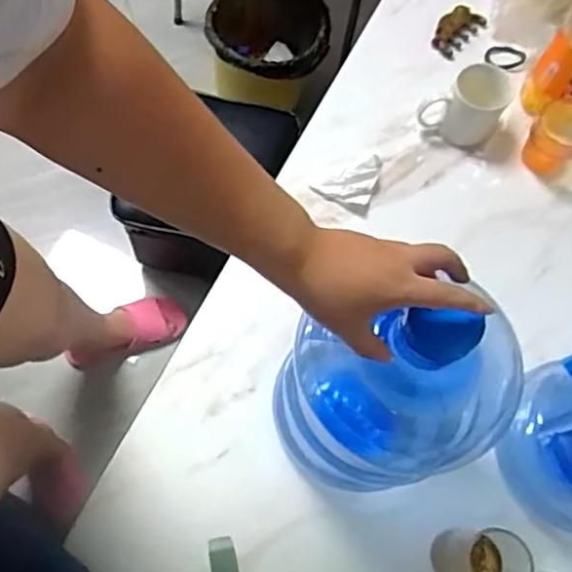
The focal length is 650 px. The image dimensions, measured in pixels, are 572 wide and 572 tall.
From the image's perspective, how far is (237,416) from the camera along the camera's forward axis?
2.689 ft

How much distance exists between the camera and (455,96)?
920mm

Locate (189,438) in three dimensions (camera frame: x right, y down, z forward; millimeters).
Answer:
(-126, 193, 814)

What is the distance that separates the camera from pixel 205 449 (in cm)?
81.0

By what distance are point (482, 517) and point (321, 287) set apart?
486 mm

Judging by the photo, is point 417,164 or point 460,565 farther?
point 417,164

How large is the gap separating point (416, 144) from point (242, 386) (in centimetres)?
44.2

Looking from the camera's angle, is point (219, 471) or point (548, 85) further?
point (548, 85)

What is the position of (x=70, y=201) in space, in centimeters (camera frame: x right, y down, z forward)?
(-50.3, -19.7, 143.8)

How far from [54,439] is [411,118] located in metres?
0.85

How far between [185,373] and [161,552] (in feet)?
0.71

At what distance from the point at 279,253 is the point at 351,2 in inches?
55.05

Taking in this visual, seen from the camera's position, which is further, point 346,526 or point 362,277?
point 346,526

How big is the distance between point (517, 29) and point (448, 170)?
25.0 cm

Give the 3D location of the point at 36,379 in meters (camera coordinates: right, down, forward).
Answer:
(-0.501, 0.186, 1.234)

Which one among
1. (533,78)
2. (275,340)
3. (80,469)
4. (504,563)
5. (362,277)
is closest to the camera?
(362,277)

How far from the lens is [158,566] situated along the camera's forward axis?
0.76 m

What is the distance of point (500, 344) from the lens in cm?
59.8

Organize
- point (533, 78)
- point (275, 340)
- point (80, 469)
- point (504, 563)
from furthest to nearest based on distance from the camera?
point (80, 469) > point (533, 78) > point (275, 340) > point (504, 563)

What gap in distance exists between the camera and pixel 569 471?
2.414 feet

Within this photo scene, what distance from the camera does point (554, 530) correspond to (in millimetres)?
791

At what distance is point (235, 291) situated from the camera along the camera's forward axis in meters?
0.88

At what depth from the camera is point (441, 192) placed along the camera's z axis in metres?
0.96
